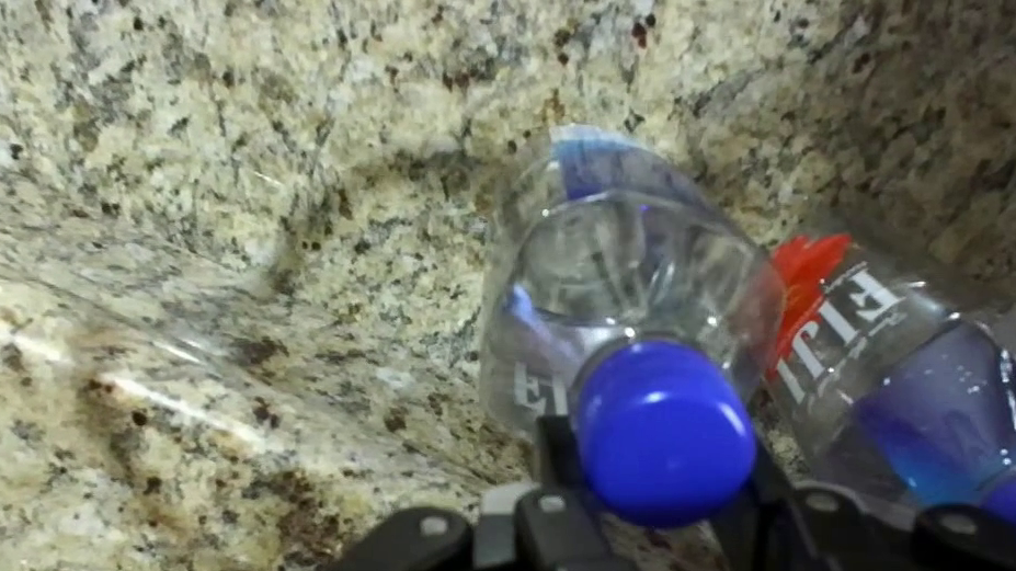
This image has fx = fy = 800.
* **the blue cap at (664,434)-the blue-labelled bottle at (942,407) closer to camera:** blue cap
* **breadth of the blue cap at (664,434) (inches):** 1.1
